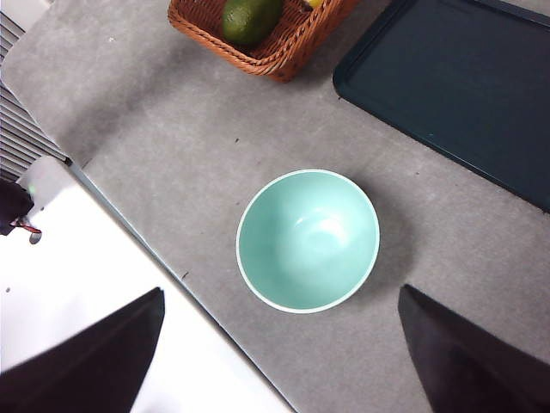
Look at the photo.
the teal bowl how wide
[centimeters]
Answer:
about 11.7 cm
Any idea how far the avocado near [248, 16] is from the teal bowl near [308, 240], in centimeters?
Answer:
about 24.9 cm
i need the depth for the teal bowl
[centimeters]
Answer:
about 36.4 cm
